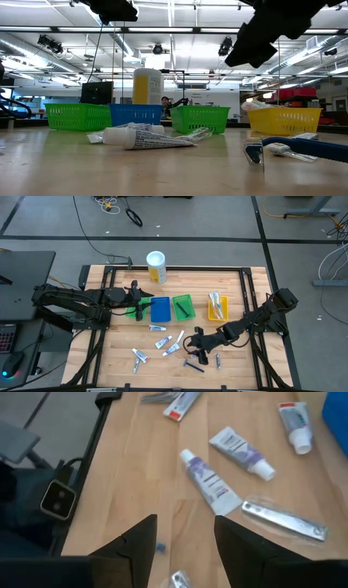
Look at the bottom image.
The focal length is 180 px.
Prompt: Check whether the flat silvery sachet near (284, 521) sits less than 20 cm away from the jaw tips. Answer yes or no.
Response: Yes.

